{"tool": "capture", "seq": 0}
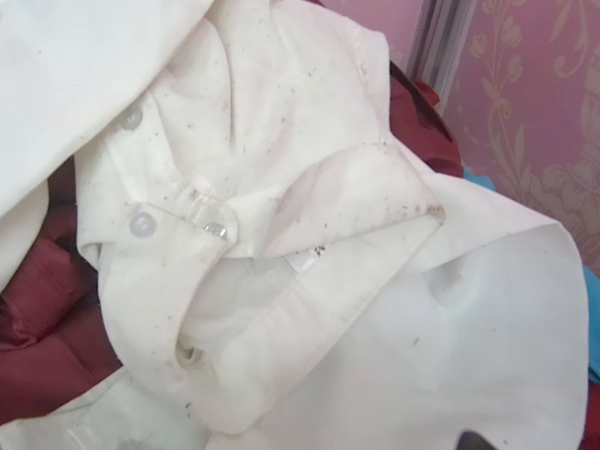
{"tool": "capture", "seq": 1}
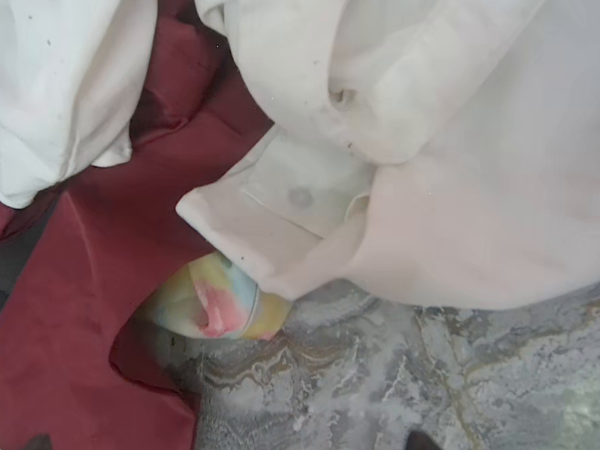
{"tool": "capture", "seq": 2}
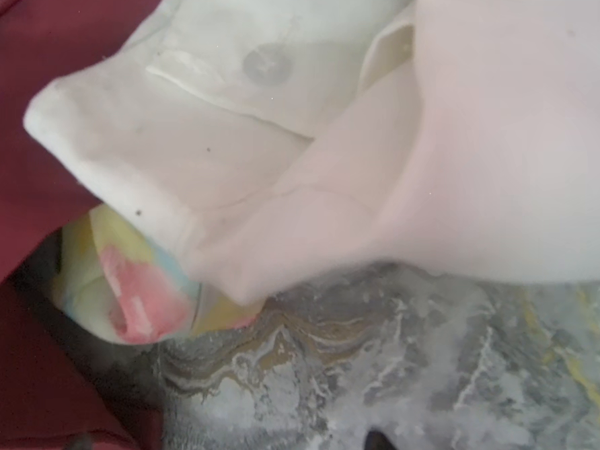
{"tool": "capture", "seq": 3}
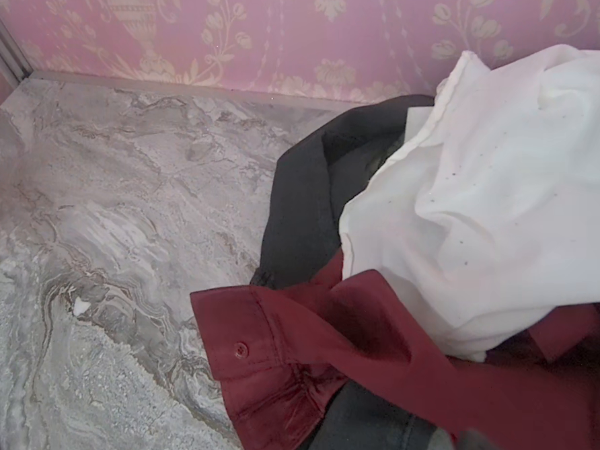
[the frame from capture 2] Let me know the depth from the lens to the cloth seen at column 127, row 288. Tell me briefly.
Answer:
113 mm.
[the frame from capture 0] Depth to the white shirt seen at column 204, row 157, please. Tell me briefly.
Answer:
Somewhere near 215 mm.
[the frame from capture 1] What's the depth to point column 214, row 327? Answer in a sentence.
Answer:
The depth is 214 mm.
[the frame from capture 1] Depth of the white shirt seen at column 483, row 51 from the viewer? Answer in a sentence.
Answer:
I'd estimate 201 mm.
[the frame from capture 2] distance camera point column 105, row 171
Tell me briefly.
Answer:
Maybe 87 mm.
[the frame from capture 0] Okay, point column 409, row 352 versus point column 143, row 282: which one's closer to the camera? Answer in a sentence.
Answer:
The nearer one is point column 143, row 282.
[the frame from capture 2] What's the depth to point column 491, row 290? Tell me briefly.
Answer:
Around 135 mm.
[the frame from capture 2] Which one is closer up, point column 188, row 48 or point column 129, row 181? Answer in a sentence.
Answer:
I'd say point column 129, row 181.
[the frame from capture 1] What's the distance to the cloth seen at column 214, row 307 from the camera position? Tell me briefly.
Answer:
214 mm, roughly.
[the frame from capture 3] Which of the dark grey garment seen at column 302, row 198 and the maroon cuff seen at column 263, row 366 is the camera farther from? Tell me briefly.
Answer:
the dark grey garment
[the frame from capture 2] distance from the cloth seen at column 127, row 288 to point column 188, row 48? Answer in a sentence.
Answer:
I'd say 60 mm.
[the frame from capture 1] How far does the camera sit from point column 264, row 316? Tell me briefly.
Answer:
About 220 mm from the camera.
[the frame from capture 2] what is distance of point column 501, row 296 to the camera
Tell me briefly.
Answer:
134 mm.
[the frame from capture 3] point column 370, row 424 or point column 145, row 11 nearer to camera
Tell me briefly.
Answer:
Point column 370, row 424, by the look of it.
